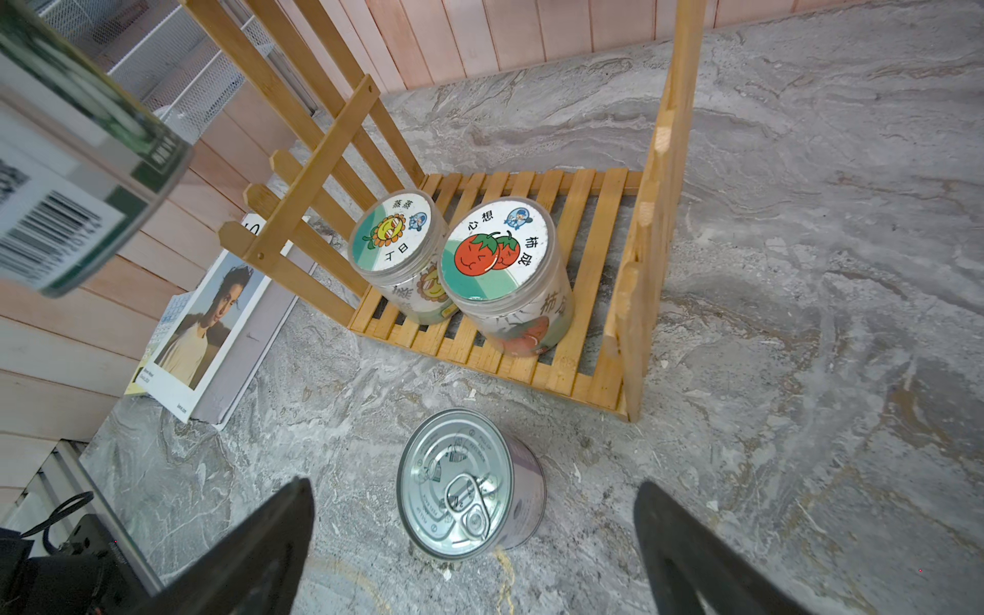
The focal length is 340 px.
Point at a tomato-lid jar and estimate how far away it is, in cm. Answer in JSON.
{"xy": [504, 274], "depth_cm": 21.7}
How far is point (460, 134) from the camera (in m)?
0.502
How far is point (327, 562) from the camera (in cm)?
29.2
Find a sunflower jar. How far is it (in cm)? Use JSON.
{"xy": [397, 238], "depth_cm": 27.4}
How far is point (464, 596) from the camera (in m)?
0.242
